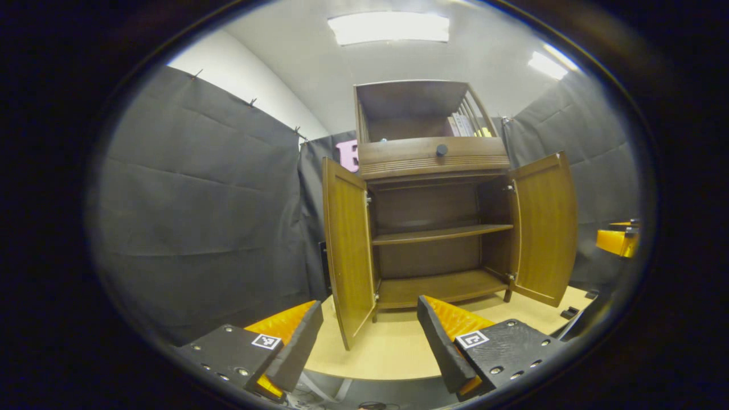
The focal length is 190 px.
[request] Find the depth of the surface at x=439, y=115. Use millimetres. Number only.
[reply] 1083
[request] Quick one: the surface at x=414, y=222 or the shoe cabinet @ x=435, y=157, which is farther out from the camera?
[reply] surface at x=414, y=222
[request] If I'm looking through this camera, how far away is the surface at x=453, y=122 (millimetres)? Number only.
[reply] 896
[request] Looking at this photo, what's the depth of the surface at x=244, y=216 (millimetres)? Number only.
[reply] 1009
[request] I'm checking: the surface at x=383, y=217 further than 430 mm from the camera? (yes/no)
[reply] Yes.
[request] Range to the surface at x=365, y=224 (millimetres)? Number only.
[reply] 709
